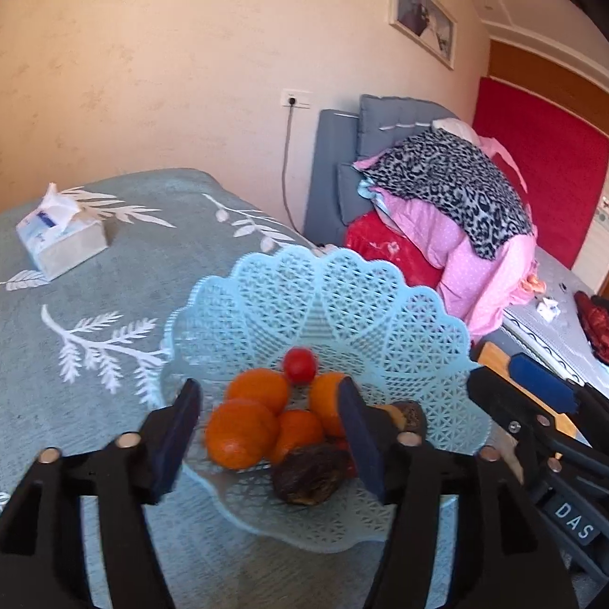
If the tissue pack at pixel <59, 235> slid steadily rightward across the picture while the small red fruit at pixel <299, 364> stayed put, would their side-to-side gap shrink at first?
[a] no
[b] yes
-> [b]
If the tissue pack started tipping sideways toward the small red fruit at pixel <299, 364>, which side of the tissue pack, left or right as the camera sees it, would need a brace?
[a] right
[b] left
-> [a]
In a y-up frame laid over the photo, is the y component of the offset vector from the small red fruit at pixel <299, 364> toward the tissue pack negative or positive?
[a] positive
[b] negative
-> [a]
Cropping away the lower part of the picture bit by bit, which of the small red fruit at pixel <299, 364> or the tissue pack is the last to remain?
[a] the tissue pack
[b] the small red fruit
-> [a]
